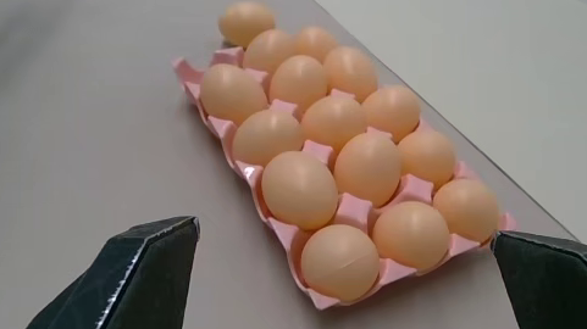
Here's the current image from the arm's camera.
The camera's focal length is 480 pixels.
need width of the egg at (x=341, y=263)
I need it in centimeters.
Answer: about 3.9 cm
